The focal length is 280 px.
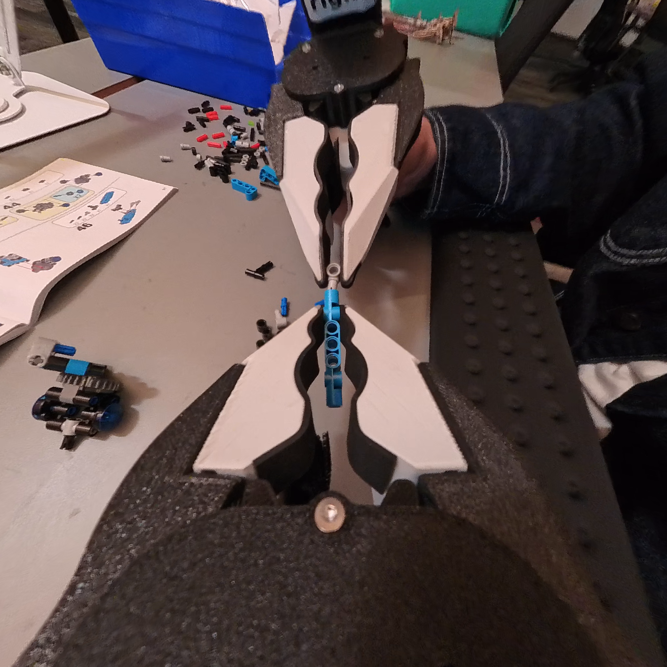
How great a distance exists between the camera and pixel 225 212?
28.3cm

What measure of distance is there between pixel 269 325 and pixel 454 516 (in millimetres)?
185

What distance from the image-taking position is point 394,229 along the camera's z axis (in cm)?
30.3

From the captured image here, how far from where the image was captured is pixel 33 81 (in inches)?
14.50

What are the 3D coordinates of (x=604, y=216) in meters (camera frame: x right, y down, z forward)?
(0.264, -0.114, 0.272)

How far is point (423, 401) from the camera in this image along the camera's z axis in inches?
3.15

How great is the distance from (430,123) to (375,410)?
0.253m

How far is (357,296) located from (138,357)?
0.170 metres

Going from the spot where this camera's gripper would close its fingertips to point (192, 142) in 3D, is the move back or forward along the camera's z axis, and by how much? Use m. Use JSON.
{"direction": "forward", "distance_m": 0.195}

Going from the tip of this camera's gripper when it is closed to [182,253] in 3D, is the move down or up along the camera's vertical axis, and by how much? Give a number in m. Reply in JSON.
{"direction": "up", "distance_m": 0.056}

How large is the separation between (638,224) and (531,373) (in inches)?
5.08

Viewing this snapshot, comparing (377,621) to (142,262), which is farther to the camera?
(142,262)

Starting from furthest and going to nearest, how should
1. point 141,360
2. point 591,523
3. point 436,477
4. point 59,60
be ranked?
point 59,60, point 141,360, point 591,523, point 436,477

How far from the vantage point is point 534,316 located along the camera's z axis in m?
0.220

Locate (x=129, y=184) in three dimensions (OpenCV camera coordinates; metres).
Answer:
(-0.207, -0.151, 0.284)

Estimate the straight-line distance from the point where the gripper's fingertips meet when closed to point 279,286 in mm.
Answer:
102

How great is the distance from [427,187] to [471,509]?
0.896 feet

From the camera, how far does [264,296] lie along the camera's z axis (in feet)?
0.763

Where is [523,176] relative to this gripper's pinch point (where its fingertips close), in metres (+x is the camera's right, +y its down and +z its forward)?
(0.166, -0.123, 0.091)

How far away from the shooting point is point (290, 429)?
72 mm

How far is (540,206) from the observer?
257 mm

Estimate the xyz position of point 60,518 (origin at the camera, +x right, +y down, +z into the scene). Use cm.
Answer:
(-13.7, 9.3, 14.0)

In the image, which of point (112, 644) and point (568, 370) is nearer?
point (112, 644)

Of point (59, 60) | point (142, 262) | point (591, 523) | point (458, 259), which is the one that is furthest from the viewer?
point (59, 60)

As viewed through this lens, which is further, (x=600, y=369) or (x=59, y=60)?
(x=59, y=60)

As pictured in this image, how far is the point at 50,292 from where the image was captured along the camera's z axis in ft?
0.684

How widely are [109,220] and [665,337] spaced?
1.512 feet
